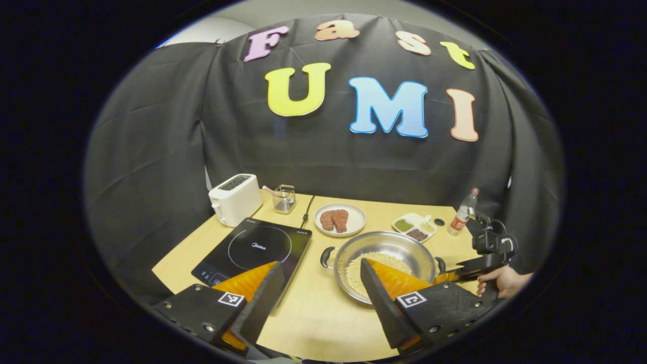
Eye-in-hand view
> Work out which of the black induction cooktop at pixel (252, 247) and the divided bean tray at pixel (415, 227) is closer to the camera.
The black induction cooktop, I think.
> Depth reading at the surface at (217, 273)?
12.7 inches from the camera.
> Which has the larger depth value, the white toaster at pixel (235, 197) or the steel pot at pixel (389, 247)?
That's the white toaster.
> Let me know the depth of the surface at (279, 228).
21.9 inches or so.
